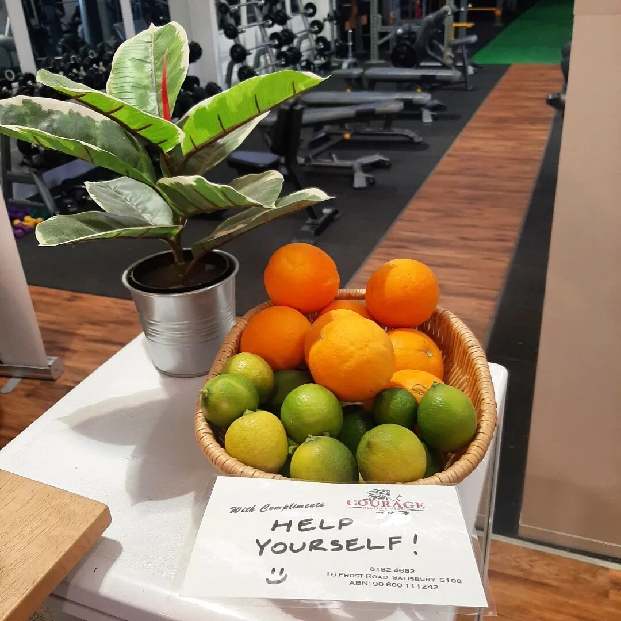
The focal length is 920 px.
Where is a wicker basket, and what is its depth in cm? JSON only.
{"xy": [455, 373], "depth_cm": 94.6}
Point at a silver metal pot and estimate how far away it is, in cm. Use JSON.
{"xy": [185, 321], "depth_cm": 97.7}
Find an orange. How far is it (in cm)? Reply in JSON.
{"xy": [352, 359], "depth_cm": 81.6}
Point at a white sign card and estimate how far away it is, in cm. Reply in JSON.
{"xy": [334, 543], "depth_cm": 72.9}
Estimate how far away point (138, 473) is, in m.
0.906
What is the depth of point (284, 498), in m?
0.758
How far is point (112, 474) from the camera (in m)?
0.906
